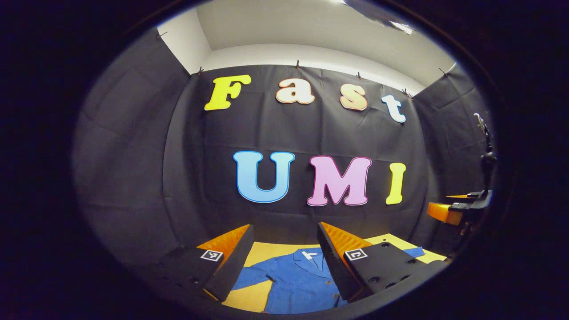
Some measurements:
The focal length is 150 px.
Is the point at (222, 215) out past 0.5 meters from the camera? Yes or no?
yes
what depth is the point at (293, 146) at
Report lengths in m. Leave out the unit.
0.721
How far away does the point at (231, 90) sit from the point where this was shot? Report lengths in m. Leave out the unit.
0.740
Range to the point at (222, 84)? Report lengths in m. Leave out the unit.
0.745
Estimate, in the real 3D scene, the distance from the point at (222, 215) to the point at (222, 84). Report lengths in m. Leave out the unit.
0.955
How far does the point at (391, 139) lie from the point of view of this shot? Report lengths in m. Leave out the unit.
0.668
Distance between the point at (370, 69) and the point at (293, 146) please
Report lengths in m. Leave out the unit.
0.934
